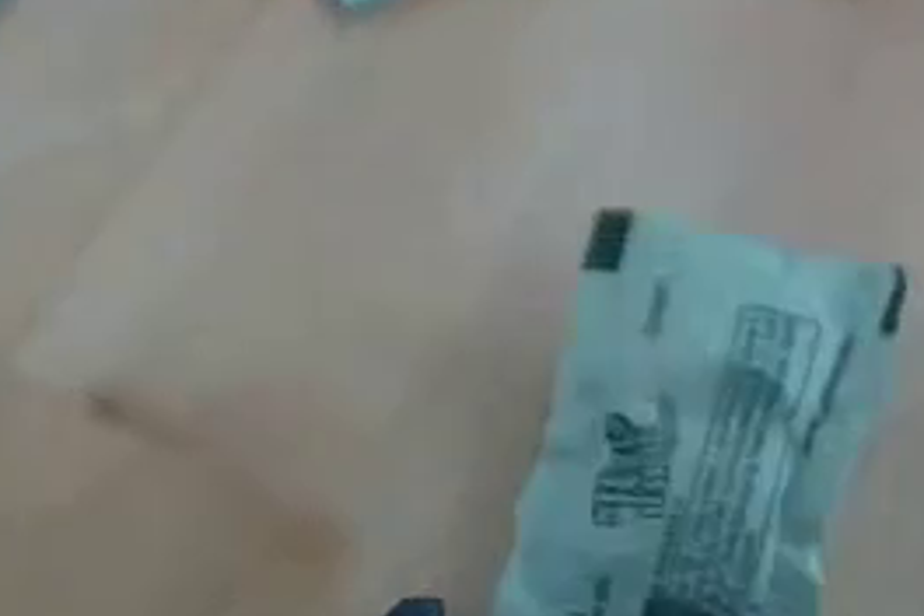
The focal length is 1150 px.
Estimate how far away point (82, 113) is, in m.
0.136
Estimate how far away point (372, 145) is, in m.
0.135
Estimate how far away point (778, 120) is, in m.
0.138
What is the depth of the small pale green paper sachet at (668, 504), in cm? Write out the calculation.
Real size ≈ 2.9 cm
Opposite edges: (537, 467), (819, 547)
Apparent size = √((819 − 537)² + (547 − 467)²) = 293 px
Depth = focal length × real size / apparent size = 1150 × 2.9 / 293 = 11.4 cm
